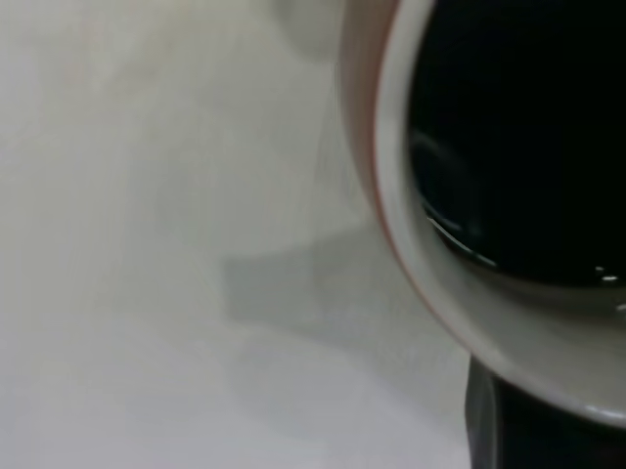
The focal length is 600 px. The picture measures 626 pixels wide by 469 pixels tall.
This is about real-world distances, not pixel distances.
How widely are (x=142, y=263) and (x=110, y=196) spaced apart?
0.025 meters

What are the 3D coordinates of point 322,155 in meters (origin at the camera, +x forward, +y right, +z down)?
(0.186, 0.001, -0.027)

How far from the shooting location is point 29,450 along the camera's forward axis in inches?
9.51

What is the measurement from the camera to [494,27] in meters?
0.155

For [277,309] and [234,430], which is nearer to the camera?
[277,309]

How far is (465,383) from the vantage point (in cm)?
21.0

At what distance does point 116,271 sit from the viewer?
8.19 inches

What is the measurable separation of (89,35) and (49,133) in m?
0.034

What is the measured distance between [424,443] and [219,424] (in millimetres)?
76

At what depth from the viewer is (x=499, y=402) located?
0.107 m

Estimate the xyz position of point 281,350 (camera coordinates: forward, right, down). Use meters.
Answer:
(0.213, -0.014, 0.039)

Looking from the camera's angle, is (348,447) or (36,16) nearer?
(36,16)

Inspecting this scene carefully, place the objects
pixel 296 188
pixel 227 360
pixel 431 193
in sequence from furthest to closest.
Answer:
pixel 227 360 → pixel 296 188 → pixel 431 193

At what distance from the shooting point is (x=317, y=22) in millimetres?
172

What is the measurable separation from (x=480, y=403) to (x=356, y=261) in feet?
0.264

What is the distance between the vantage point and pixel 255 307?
20.7cm

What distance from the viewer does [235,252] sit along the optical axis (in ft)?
0.659
